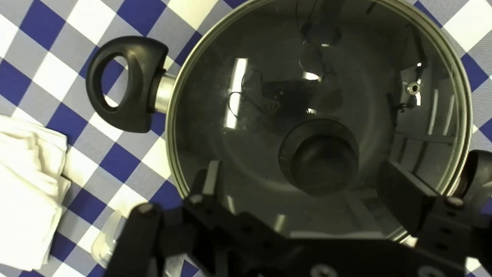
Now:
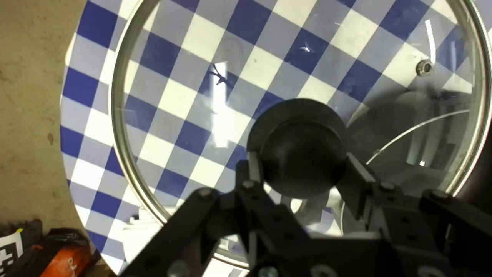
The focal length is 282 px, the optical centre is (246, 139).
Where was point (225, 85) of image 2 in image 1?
out of view
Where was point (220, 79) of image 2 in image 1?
out of view
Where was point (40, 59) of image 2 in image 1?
out of view
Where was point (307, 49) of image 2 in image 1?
out of view
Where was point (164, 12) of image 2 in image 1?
out of view
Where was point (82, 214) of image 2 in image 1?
out of view
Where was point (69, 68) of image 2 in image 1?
out of view
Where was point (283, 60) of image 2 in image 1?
out of view
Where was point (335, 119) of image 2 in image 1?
moved
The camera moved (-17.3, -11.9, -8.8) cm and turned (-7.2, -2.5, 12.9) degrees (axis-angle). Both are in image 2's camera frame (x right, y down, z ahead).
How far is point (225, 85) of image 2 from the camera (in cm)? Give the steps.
Match in image 1: out of view, so can't triangulate
Estimated depth ~ 37.1 cm
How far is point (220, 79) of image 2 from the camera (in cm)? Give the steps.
Match in image 1: out of view, so can't triangulate
Estimated depth ~ 36.7 cm
